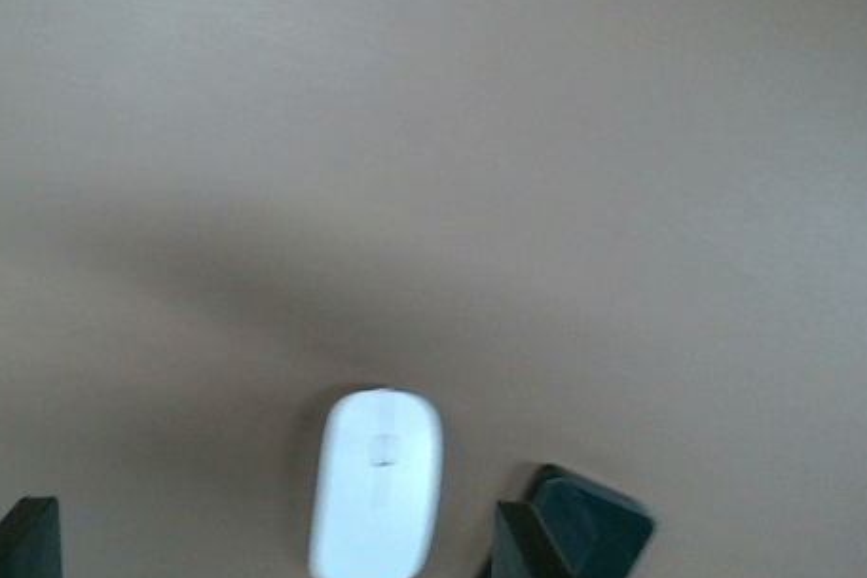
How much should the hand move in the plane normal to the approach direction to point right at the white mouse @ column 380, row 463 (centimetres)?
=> right by 3.8 centimetres and down by 7.0 centimetres
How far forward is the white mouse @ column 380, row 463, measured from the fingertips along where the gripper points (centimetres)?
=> ~20.5 centimetres
